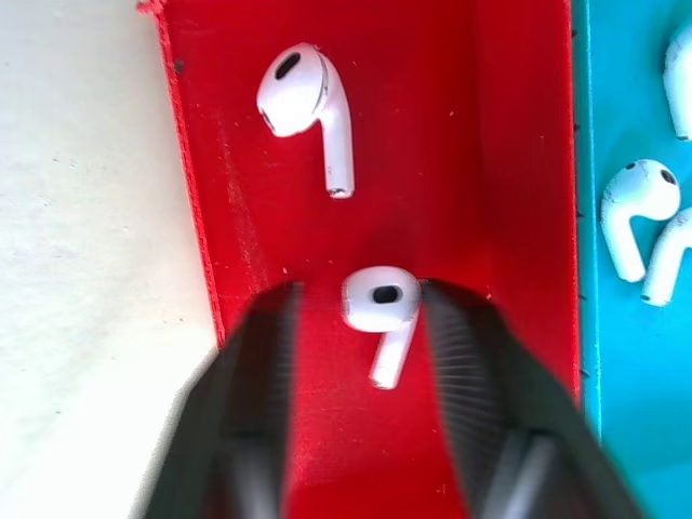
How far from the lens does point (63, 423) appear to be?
12.7cm

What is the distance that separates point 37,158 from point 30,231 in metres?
0.020

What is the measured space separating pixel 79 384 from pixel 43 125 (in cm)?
7.4

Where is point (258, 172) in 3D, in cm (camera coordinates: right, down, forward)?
(-2.1, -2.2, 11.1)

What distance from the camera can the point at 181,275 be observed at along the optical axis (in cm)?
12.2

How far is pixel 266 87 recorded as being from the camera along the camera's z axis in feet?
0.310

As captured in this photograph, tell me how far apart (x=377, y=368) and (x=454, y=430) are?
4.1cm

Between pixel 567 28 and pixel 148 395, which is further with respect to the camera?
pixel 148 395

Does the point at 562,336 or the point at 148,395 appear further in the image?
the point at 148,395

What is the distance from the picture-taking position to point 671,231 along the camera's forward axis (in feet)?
0.406

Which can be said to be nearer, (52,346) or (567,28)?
(567,28)

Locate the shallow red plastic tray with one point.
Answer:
[487,162]

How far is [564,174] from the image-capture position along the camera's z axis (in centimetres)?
9.0

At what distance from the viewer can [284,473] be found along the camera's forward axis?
71 mm

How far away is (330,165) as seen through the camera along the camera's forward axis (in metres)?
0.105

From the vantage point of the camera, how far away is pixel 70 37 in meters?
0.108

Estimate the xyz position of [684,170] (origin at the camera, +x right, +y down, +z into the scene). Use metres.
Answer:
(0.103, -0.026, 0.124)

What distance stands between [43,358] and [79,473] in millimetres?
38
